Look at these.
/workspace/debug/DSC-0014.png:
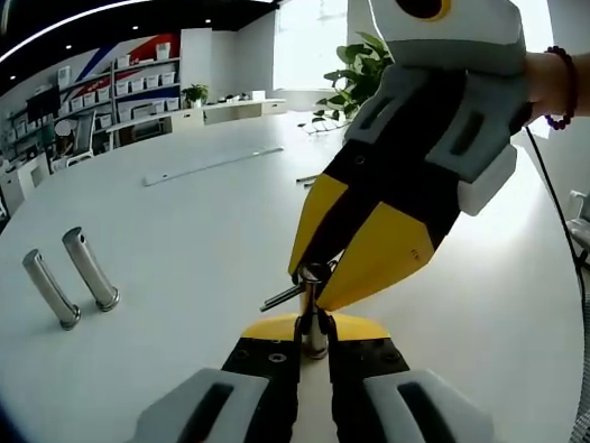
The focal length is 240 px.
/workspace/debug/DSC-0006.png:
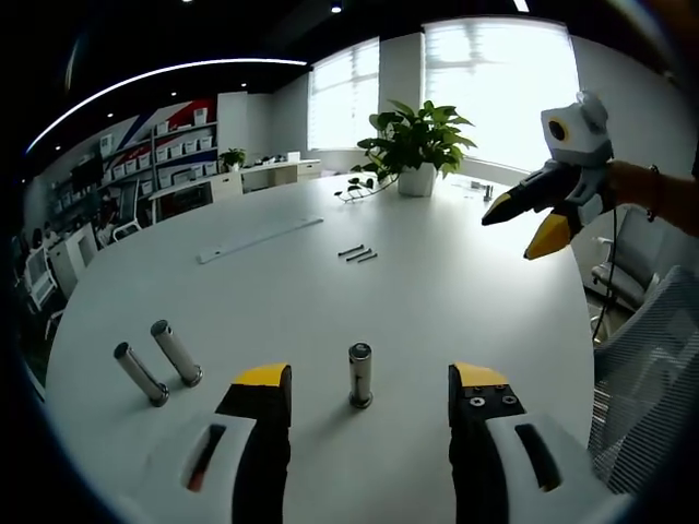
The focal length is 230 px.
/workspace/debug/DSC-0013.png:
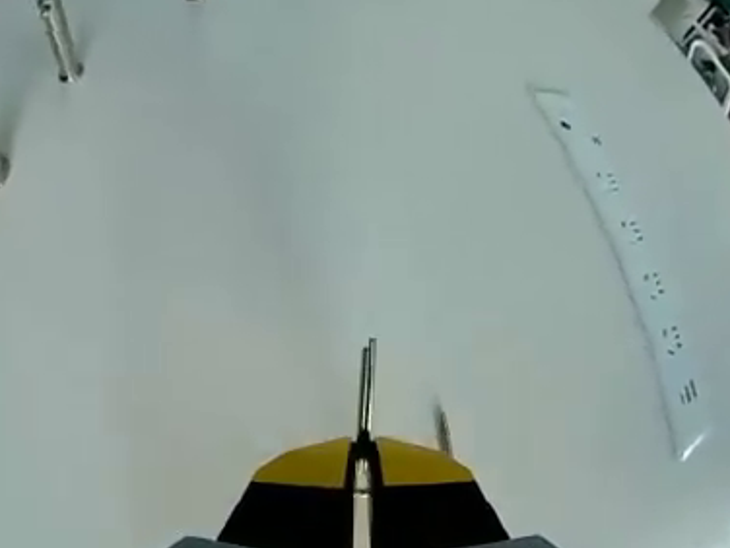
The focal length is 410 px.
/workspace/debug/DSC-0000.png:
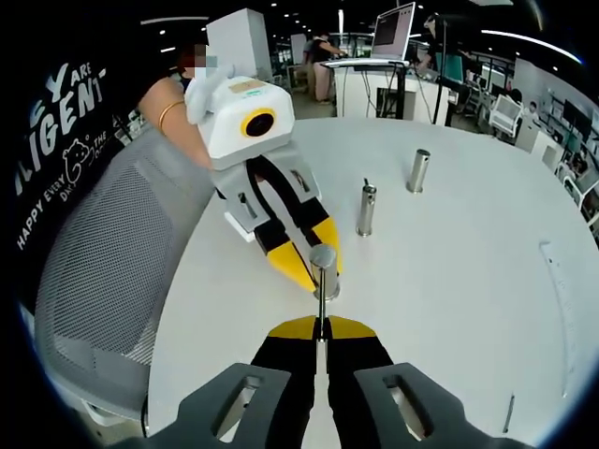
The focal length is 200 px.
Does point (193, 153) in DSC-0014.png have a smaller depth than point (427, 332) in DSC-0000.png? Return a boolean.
false
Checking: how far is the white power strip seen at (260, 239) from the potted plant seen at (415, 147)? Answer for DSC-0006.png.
~0.54 m
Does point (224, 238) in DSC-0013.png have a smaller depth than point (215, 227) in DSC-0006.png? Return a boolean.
true
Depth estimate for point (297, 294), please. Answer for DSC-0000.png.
~0.18 m
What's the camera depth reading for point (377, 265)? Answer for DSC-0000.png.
~0.20 m
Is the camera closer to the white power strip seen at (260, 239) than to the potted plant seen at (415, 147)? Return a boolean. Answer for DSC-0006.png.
true
